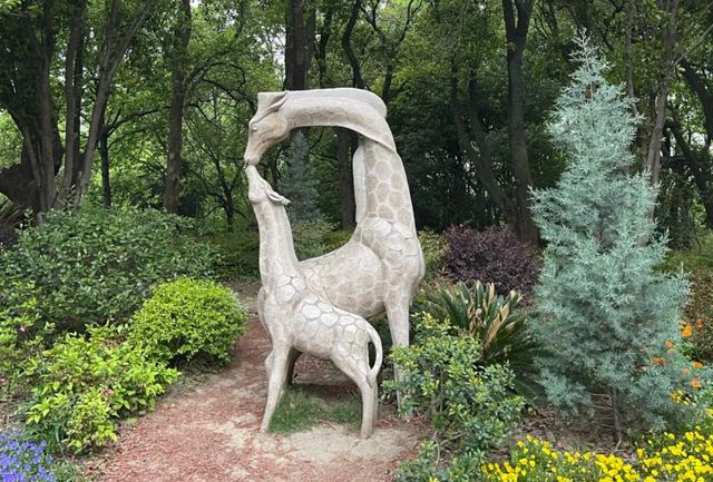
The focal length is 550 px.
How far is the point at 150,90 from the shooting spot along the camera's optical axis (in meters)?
14.5

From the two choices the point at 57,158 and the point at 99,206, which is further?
the point at 57,158

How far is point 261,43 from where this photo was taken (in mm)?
14875

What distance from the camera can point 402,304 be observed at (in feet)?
16.2

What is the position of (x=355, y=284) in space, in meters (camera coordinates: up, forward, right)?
(-0.39, 4.91, 0.00)

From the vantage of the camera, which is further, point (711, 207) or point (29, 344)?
point (711, 207)

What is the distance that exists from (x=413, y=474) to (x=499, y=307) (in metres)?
2.20

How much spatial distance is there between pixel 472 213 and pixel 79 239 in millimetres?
12962

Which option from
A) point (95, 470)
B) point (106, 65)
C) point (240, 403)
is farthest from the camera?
point (106, 65)

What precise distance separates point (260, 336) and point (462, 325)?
2987mm

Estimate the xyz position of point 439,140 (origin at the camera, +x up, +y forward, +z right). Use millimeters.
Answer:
(3067, 16906, 2539)

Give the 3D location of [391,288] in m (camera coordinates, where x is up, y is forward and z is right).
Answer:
(-0.43, 4.91, 0.31)

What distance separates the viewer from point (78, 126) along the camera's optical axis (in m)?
13.0

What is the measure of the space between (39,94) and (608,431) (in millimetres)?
11046

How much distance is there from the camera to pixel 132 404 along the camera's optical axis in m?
4.89

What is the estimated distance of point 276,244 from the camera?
189 inches

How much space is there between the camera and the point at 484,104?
54.4 feet

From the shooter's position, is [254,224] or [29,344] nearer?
[29,344]

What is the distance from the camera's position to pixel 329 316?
457 cm

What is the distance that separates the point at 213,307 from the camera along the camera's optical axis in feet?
19.1

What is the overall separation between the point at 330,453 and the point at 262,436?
610mm

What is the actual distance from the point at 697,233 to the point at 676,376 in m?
14.4

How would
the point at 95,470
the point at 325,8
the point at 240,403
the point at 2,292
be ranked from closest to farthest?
the point at 95,470, the point at 240,403, the point at 2,292, the point at 325,8
